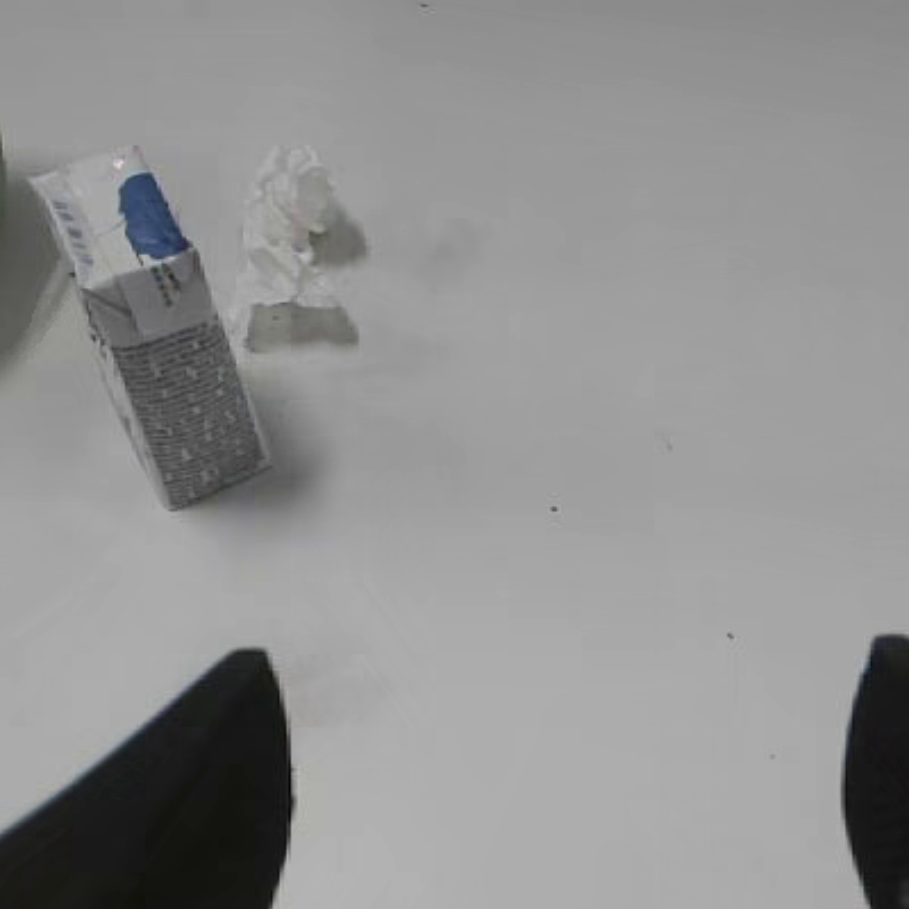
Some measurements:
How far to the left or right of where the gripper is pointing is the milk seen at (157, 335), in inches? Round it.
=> 5 in to the left, approximately.
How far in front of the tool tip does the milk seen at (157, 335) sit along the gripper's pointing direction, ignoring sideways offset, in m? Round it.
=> The milk seen at (157, 335): 0.24 m.
